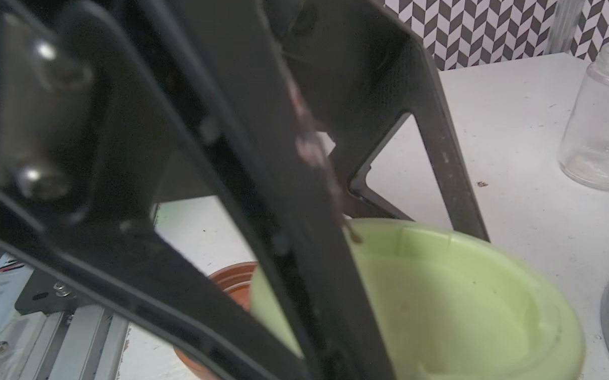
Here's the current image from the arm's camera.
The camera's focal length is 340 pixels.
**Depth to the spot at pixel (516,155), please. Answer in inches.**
approx. 14.6 in

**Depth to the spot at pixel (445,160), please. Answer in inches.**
approx. 4.4 in

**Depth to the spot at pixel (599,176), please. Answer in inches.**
approx. 12.4 in

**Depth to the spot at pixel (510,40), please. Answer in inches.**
approx. 25.5 in

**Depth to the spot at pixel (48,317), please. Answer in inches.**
approx. 9.7 in

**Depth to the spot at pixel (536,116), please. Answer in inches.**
approx. 17.8 in

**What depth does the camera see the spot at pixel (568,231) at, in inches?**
approx. 10.5 in

